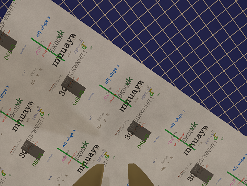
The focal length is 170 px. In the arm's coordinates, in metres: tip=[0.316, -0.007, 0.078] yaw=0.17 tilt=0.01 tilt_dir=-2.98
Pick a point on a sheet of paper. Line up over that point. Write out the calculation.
Sheet of paper: pixel (99, 111)
Spot straight below the gripper: (117, 150)
Error right in the image ≈ -0.016 m
Error up in the image ≈ 0.037 m
Image right, in the arm's axes = (cos(yaw), sin(yaw)) = (cos(0.17), sin(0.17)) = (0.986, 0.169)
Image up, in the arm's axes = (-sin(yaw), cos(yaw)) = (-0.169, 0.986)
Move = error right × image right + error up × image up = -0.016 × (0.986, 0.169) + 0.037 × (-0.169, 0.986) = (-0.022, 0.034) m
Target = tip + move = (0.316, -0.007) + (-0.022, 0.034) = (0.294, 0.027) m
Distance to move = √((-0.022)² + 0.034²) = 0.040 m
Lined up to begin with (within 0.02 m)? 0.040 ≥ 0.02, so no
